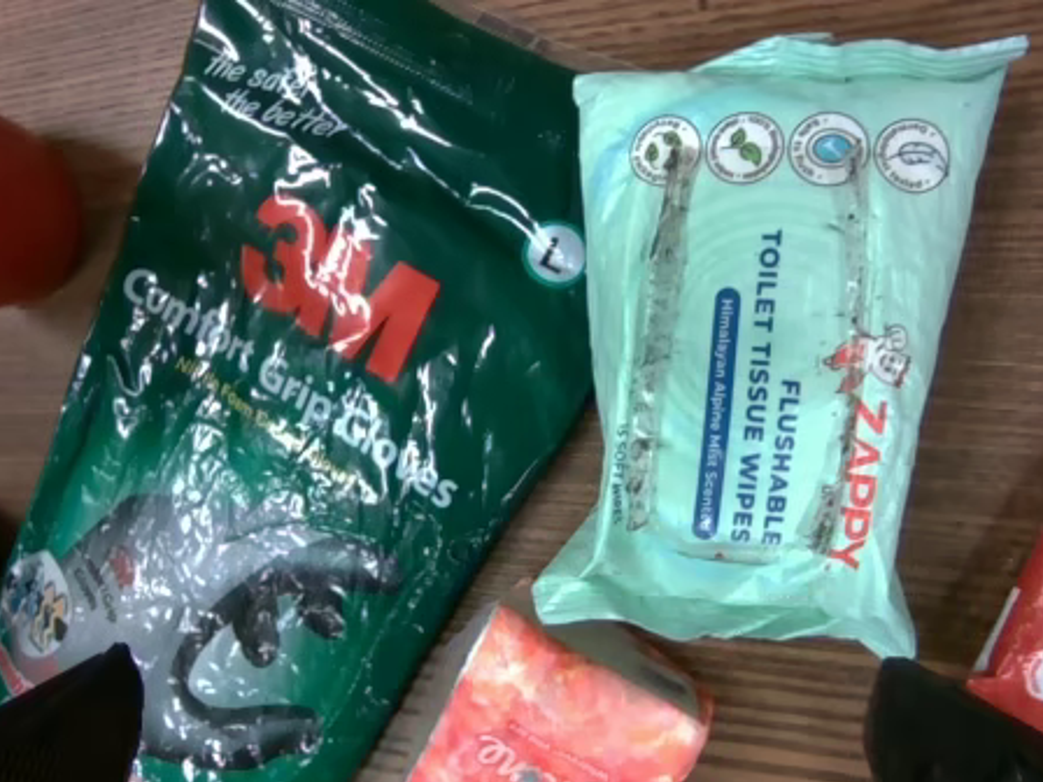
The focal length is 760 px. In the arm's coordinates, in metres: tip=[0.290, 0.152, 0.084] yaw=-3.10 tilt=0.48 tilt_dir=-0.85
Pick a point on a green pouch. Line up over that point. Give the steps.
Green pouch: at (331, 385)
Where the gripper would land: (600, 566)
Gap right in the image ≈ -0.075 m
Gap up in the image ≈ 0.035 m
Image right, in the arm's axes = (cos(yaw), sin(yaw)) = (cos(-3.10), sin(-3.10)) = (-0.999, -0.042)
Image up, in the arm's axes = (-sin(yaw), cos(yaw)) = (0.042, -0.999)
Move = gap right · image right + gap up · image up = -0.075 · (-0.999, -0.042) + 0.035 · (0.042, -0.999) = (0.076, -0.032) m
Goal = tip + move = (0.290, 0.152) + (0.076, -0.032) = (0.366, 0.120) m
Distance to move = √(0.076² + (-0.032)²) = 0.082 m
Lined up before the move (within 0.02 m)? 0.082 ≥ 0.02, so no
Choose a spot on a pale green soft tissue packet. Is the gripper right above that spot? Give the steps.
Pale green soft tissue packet: at (781, 164)
Where the gripper would land: (600, 566)
Gap right in the image ≈ 0.032 m
Gap up in the image ≈ 0.080 m
Image right, in the arm's axes = (cos(yaw), sin(yaw)) = (cos(-3.10), sin(-3.10)) = (-0.999, -0.042)
Image up, in the arm's axes = (-sin(yaw), cos(yaw)) = (0.042, -0.999)
Move = gap right · image right + gap up · image up = 0.032 · (-0.999, -0.042) + 0.080 · (0.042, -0.999) = (-0.029, -0.081) m
Goal = tip + move = (0.290, 0.152) + (-0.029, -0.081) = (0.261, 0.071) m
Distance to move = √((-0.029)² + (-0.081)²) = 0.086 m
Lined up (within 0.02 m)? 0.086 ≥ 0.02, so no
